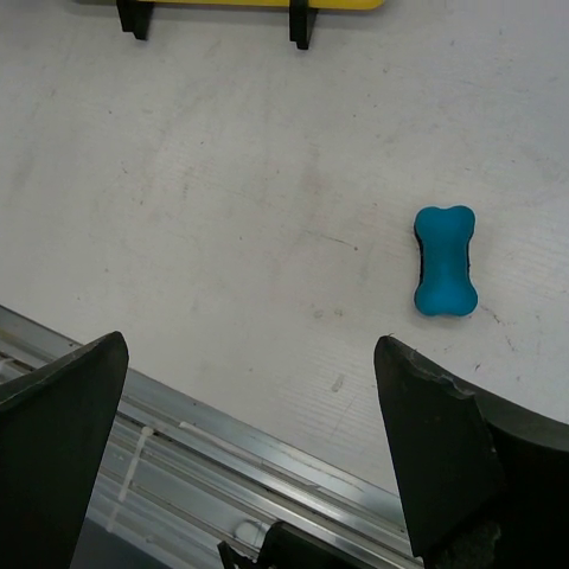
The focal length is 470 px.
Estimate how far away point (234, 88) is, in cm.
37.2
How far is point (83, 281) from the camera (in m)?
0.410
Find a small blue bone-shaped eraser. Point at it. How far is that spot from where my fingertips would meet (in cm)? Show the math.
Where the fingertips would meet: pixel (249, 343), depth ≈ 14.9 cm
Small blue bone-shaped eraser: pixel (443, 231), depth ≈ 30.0 cm
Forward = object depth - fingertip depth = 30.0 - 14.9 = 15.1 cm
Right of the fingertips ≈ 11.9 cm
Down from the fingertips ≈ -5.5 cm
Straight-line distance = √(forward² + right² + down²) = √(15.1² + 11.9² + (-5.5)²) = 20.0 cm
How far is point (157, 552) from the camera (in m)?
0.382
